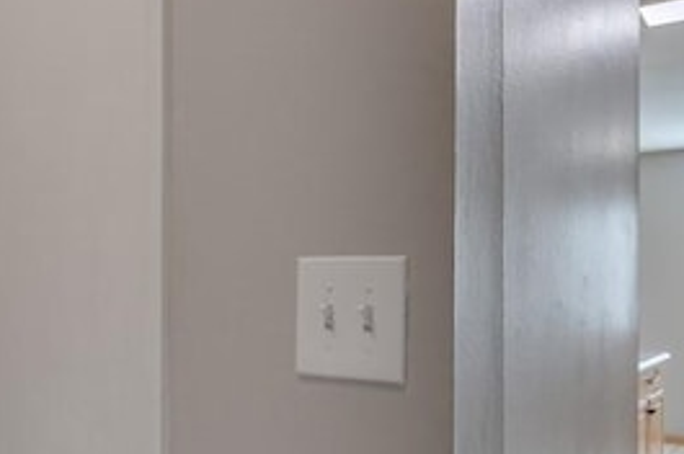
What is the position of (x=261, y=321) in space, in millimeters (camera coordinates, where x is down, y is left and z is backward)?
(102, 89, -818)

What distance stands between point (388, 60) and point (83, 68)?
0.48m

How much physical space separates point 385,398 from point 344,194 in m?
0.20

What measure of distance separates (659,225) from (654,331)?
921 mm

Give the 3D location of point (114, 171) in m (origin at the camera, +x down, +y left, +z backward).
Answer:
(-0.07, 0.29, -0.97)

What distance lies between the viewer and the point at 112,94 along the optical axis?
3.22ft

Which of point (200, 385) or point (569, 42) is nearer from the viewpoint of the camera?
point (200, 385)

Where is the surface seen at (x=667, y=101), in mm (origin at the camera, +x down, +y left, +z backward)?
(-768, -2000, -5054)

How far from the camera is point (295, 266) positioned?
0.80 metres

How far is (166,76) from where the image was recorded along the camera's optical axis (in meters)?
0.92

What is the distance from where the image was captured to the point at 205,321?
2.83ft

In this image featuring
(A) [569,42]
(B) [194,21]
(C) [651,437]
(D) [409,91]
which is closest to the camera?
(D) [409,91]

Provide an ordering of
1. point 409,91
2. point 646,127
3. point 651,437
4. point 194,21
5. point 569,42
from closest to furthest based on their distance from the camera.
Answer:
1. point 409,91
2. point 194,21
3. point 569,42
4. point 651,437
5. point 646,127

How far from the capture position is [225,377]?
2.76 ft

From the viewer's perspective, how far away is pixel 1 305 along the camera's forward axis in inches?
43.9

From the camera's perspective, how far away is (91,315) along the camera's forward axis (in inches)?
38.7

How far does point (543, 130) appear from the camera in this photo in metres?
1.05

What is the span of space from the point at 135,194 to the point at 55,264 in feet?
0.65

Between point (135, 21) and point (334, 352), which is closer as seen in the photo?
point (334, 352)

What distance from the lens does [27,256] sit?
1082 mm

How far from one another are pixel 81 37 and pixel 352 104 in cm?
46

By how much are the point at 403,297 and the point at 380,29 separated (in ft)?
0.85
